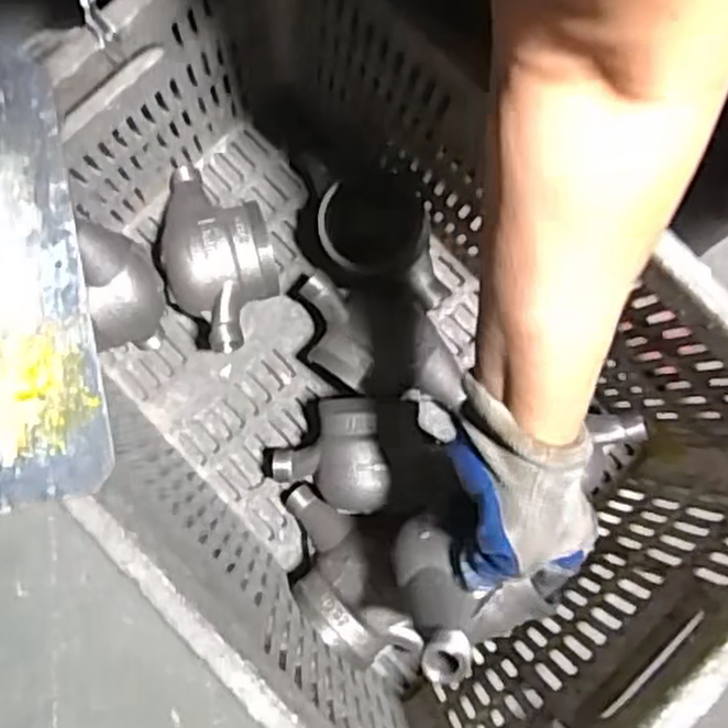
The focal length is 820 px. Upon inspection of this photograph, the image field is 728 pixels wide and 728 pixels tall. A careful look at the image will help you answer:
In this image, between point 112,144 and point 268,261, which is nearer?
point 112,144

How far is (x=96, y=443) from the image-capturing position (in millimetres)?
415

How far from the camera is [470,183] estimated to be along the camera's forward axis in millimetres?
572

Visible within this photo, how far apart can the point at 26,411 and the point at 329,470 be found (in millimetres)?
257

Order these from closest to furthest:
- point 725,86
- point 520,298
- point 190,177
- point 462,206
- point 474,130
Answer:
point 725,86 < point 520,298 < point 474,130 < point 462,206 < point 190,177

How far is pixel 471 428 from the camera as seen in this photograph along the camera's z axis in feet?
1.410

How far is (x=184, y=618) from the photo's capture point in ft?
1.364

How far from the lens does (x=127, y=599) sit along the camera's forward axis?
0.663 meters

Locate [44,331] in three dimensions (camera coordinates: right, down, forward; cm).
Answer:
(-16.7, -1.7, 41.6)

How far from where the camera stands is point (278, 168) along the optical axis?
70.1 cm

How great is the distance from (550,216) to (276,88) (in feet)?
1.366

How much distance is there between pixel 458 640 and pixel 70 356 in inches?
10.10

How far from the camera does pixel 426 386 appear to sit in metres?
0.653

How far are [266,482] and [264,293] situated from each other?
0.159 m

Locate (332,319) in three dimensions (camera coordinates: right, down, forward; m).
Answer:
(-0.025, -0.035, 0.630)

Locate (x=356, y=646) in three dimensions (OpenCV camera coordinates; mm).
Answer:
(-7, 198, 605)

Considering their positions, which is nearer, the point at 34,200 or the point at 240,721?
the point at 34,200

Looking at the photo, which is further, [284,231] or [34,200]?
[284,231]

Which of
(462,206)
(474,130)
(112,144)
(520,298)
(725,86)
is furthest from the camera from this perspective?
(462,206)

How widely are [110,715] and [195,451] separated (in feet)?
0.684

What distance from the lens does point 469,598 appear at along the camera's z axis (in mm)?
493

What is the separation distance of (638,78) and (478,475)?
0.213m

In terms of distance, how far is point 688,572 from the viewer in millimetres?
519
